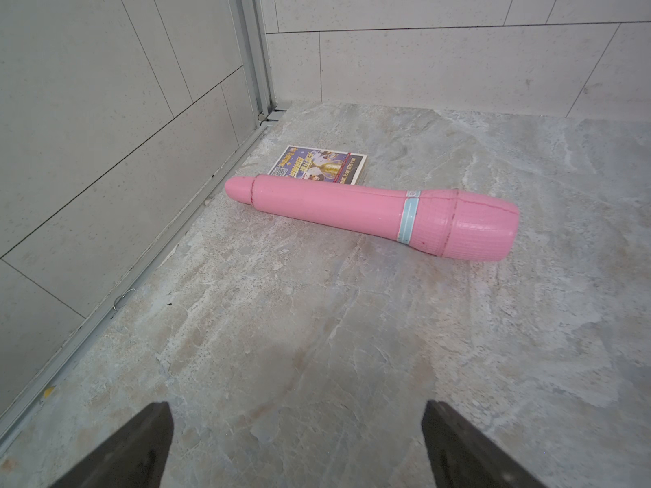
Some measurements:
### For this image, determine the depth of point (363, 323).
Approximately 183 millimeters

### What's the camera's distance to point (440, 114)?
Approximately 352 millimeters

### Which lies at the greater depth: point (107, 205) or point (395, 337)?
Point (107, 205)

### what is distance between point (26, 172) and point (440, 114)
Approximately 410 millimeters

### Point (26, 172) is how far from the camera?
Approximately 187 millimeters

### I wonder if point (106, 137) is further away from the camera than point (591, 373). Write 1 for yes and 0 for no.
1

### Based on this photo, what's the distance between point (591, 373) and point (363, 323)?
Approximately 122 millimeters

